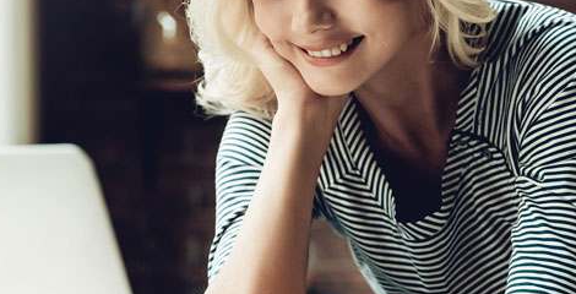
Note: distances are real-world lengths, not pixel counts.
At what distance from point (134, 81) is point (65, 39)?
0.93 ft

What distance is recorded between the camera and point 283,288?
1.07 meters

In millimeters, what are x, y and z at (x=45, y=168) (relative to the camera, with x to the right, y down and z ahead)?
(-127, 11, 575)

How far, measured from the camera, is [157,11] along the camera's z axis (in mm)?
3127

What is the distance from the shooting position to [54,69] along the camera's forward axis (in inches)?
124

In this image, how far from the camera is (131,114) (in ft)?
10.4

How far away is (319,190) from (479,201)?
189 mm

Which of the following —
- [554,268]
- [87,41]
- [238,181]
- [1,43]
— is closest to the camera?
[554,268]

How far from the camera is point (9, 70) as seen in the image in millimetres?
2099

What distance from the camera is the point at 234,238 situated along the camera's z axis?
1.16 meters

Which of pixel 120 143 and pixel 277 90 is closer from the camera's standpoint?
pixel 277 90

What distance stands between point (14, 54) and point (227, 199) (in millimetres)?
1051

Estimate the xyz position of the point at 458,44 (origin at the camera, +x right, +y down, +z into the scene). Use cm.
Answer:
(19, -11, 122)

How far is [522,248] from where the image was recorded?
100cm

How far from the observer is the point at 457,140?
48.1 inches

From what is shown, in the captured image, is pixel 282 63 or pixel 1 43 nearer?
pixel 282 63

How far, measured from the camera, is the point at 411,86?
129 cm

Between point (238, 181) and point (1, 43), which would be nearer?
point (238, 181)

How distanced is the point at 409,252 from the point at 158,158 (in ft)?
6.49

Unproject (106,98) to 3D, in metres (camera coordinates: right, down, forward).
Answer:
(-0.52, -0.14, 3.16)

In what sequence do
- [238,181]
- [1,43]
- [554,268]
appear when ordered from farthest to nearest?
[1,43] > [238,181] > [554,268]

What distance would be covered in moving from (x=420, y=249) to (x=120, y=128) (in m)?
2.00

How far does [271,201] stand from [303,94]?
15 centimetres
